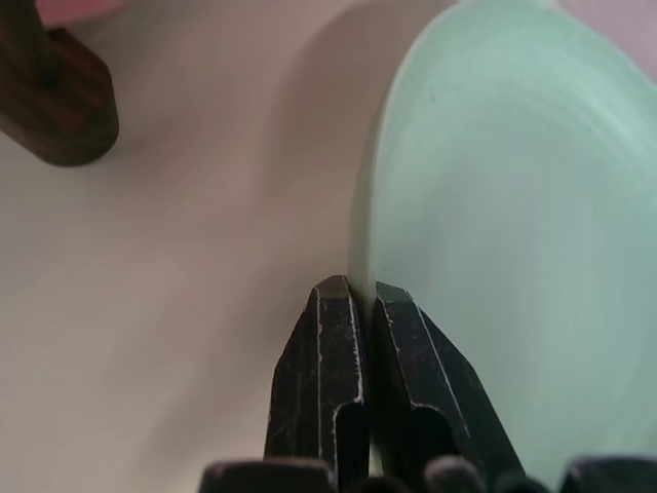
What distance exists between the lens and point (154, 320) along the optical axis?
4.50 inches

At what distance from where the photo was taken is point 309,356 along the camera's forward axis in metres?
0.066

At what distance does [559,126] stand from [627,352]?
9.4 centimetres

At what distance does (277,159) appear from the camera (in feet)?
0.440

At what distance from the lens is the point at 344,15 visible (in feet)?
0.510

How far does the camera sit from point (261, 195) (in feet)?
0.427

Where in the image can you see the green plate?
[514, 227]

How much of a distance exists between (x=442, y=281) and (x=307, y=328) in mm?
59

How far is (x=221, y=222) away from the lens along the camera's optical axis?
0.125 meters

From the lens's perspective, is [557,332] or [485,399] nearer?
[485,399]

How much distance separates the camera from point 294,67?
143 millimetres

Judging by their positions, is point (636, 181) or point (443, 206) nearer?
point (443, 206)

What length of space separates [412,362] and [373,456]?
0.019 meters

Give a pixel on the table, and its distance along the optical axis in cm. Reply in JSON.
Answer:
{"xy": [185, 257], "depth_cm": 12.0}

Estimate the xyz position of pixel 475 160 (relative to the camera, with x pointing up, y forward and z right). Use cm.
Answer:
(2.7, 13.0, 4.9)

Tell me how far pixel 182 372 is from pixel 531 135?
0.469 ft

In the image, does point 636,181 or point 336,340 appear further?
point 636,181

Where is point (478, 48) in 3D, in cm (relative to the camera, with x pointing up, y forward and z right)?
(6.5, 13.2, 5.1)

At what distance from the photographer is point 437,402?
0.060 m
